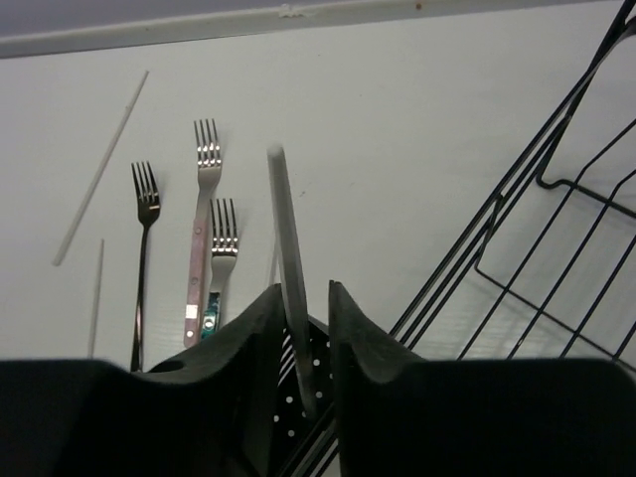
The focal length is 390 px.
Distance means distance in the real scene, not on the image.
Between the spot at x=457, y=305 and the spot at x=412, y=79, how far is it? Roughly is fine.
About 216 millimeters.

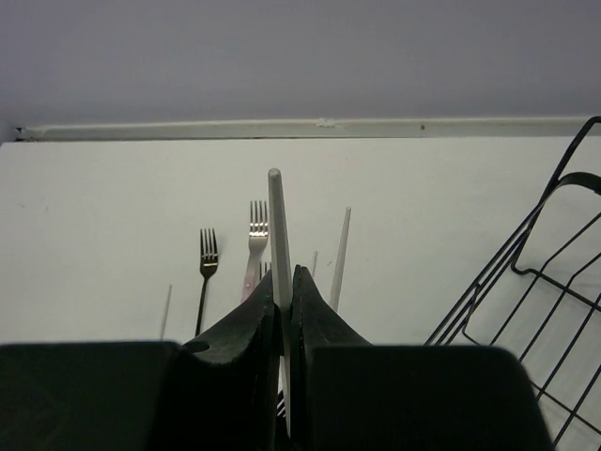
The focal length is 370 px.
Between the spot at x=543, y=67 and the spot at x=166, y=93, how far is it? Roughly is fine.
About 515 millimeters.

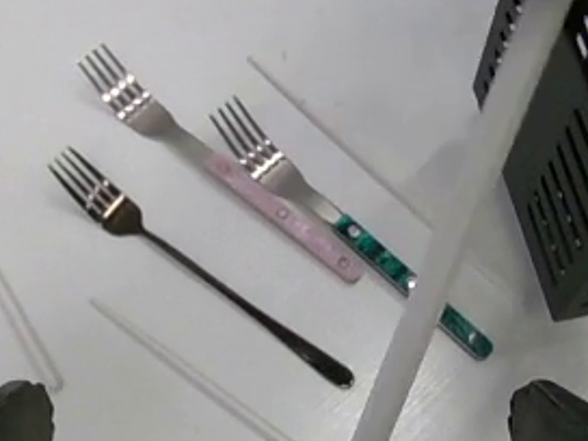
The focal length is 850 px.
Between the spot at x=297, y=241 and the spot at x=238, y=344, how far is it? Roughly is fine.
About 72 millimeters.

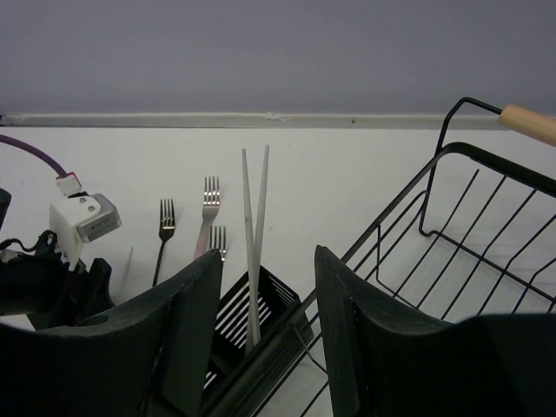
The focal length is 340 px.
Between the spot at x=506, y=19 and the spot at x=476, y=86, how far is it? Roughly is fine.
About 100 millimeters.

